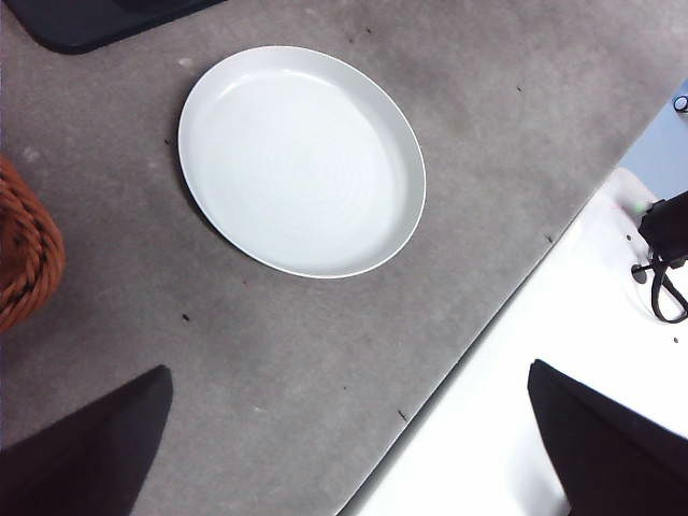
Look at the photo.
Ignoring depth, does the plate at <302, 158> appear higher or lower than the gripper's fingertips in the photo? higher
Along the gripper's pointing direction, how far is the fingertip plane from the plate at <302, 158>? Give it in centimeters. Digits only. 26.8
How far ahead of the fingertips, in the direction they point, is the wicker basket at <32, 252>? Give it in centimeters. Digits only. 10.8
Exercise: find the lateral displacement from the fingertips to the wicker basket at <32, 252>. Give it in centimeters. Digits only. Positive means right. -14.8
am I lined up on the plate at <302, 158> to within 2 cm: nope
